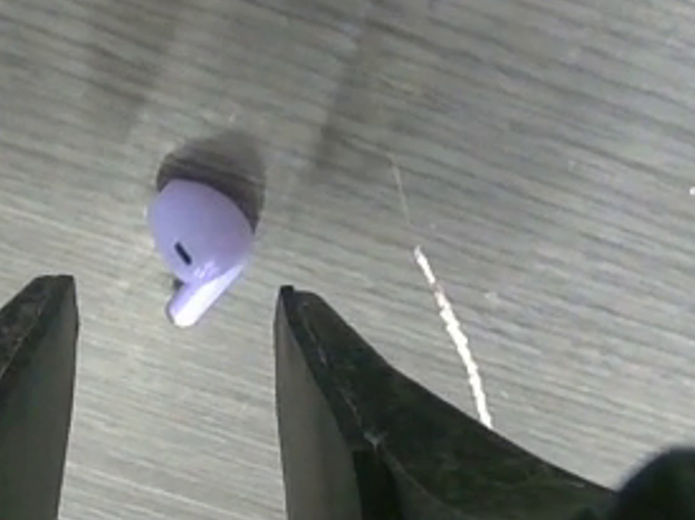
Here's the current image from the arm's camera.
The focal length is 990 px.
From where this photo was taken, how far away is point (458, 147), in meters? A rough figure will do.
0.15 m

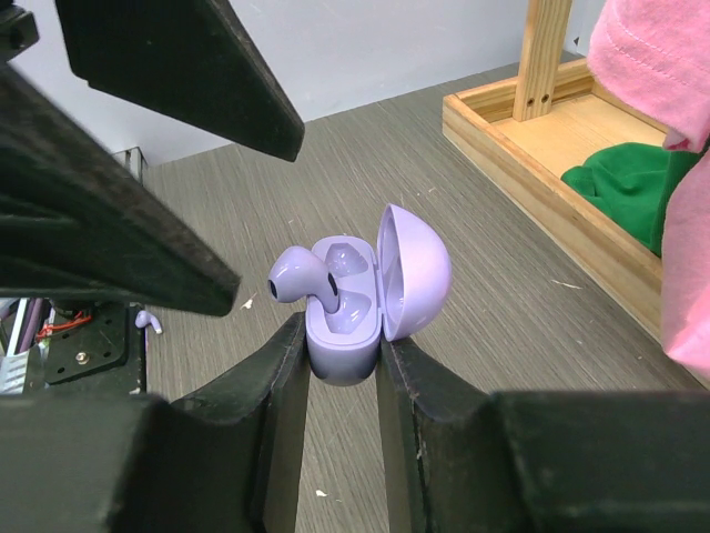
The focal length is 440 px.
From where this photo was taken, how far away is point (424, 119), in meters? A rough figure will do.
0.62 m

